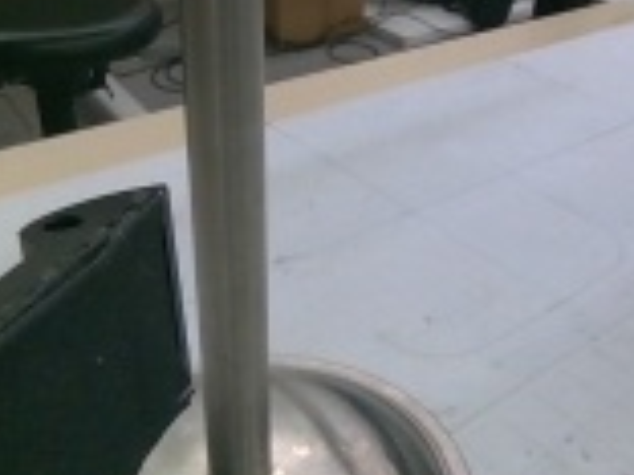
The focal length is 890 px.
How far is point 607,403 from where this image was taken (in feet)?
1.093

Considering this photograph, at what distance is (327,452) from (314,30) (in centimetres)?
233.0

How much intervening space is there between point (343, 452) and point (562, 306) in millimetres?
129

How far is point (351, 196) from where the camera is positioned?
1.556ft

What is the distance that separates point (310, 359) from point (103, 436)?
28.3 centimetres

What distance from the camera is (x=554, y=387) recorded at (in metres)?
0.342

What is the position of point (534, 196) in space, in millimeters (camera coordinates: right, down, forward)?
(120, -22, 474)

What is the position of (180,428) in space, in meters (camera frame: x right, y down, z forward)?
(-0.043, 0.064, 0.318)

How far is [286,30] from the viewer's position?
2.492m

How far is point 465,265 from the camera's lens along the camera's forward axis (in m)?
0.415

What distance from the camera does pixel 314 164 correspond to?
1.653 ft

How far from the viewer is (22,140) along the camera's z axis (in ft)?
6.481

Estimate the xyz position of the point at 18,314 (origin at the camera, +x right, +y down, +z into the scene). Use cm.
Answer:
(-2.1, 0.5, 7.0)

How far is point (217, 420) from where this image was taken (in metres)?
0.280

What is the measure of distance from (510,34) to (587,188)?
0.268m

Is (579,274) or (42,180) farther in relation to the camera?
(42,180)

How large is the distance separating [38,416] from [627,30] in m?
0.750

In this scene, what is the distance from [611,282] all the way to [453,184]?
0.117 m

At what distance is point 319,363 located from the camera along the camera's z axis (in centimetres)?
35.8
